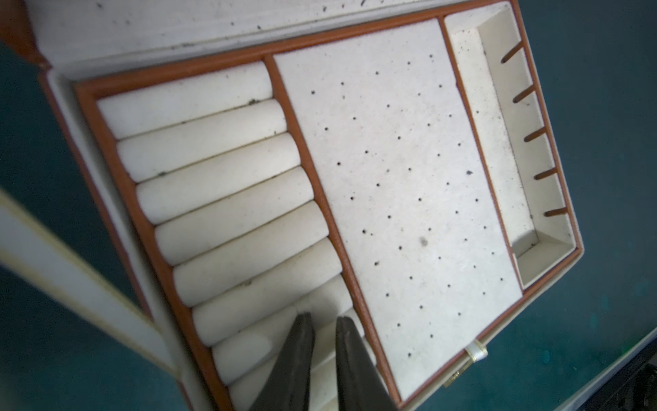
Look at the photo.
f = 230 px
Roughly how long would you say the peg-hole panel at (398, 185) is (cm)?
14 cm

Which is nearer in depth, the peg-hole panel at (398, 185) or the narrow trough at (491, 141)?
the peg-hole panel

